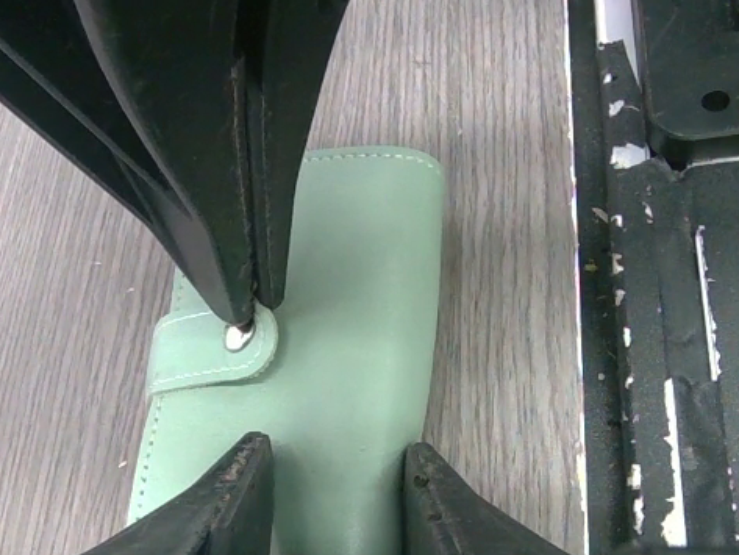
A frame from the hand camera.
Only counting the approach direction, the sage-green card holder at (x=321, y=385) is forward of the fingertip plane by 0.4 in.
